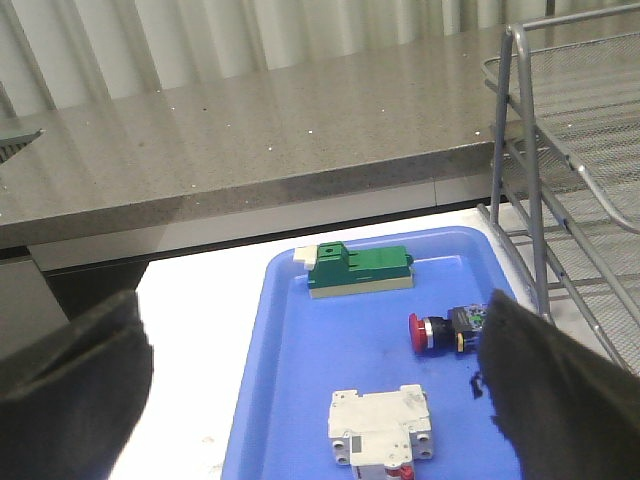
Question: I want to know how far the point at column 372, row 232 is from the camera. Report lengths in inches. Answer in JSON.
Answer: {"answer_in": 25.9}

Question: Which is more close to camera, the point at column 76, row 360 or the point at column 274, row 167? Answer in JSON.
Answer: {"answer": "point at column 76, row 360"}

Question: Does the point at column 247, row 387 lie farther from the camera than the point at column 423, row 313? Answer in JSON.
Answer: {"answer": false}

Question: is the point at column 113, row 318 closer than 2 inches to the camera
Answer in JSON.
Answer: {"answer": false}

